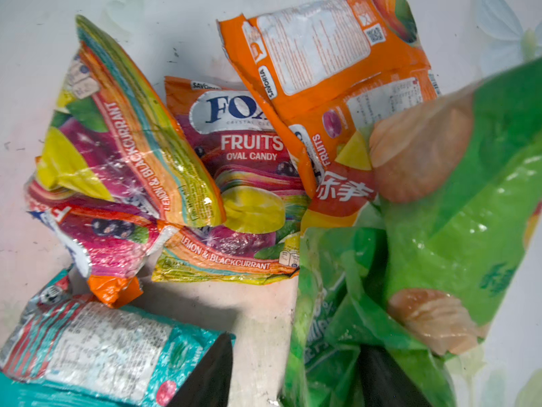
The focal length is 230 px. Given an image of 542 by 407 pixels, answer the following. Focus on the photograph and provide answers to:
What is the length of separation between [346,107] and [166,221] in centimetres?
14.1

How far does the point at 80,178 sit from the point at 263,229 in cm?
10.2

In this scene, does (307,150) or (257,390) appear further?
(257,390)

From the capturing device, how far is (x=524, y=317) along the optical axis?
0.170m

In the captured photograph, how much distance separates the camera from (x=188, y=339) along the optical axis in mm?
163

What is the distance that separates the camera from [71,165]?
0.423 ft

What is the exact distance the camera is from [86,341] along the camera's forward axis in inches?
6.04

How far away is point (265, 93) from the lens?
0.523 ft

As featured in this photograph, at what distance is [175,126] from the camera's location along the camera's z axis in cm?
14.2

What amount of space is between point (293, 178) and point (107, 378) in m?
0.172

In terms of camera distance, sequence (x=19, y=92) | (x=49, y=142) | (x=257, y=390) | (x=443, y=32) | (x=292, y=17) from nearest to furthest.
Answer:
(x=49, y=142) → (x=292, y=17) → (x=257, y=390) → (x=443, y=32) → (x=19, y=92)

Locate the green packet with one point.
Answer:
[471,211]

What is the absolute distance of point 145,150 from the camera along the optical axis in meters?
0.130

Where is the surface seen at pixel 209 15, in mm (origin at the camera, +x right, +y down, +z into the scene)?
(-54, -157, 219)

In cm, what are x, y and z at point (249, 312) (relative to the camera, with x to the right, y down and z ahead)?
(-1.7, 8.4, 18.6)

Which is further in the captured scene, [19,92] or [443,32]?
[19,92]

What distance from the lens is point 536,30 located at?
196mm

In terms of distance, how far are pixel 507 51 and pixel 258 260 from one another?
28.3 centimetres
